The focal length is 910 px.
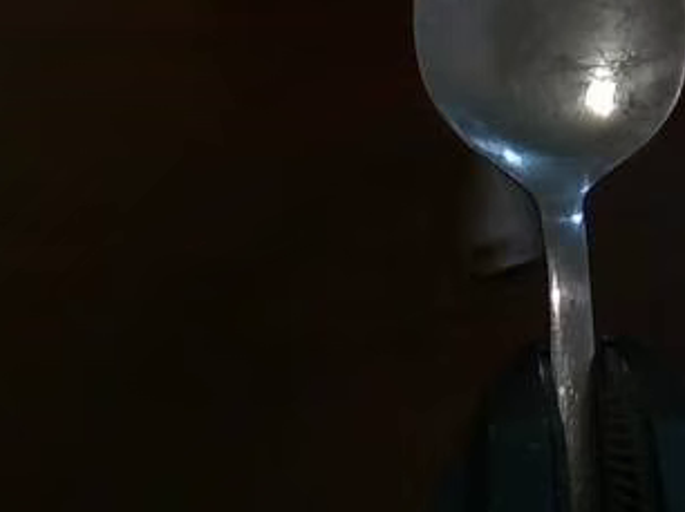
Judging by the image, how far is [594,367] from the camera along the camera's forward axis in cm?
10.0

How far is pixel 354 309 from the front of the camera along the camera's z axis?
25.4 cm

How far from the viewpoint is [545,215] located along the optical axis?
0.415ft

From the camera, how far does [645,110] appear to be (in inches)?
4.92

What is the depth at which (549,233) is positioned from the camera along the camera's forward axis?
0.390ft

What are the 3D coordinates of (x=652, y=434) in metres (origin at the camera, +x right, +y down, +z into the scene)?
(0.027, 0.016, 0.077)

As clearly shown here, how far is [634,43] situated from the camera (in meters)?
0.126

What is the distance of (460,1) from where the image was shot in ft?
0.448

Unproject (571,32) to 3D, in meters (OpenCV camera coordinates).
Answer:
(0.033, -0.032, 0.127)

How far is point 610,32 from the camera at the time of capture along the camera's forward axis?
126mm

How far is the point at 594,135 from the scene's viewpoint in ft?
0.405
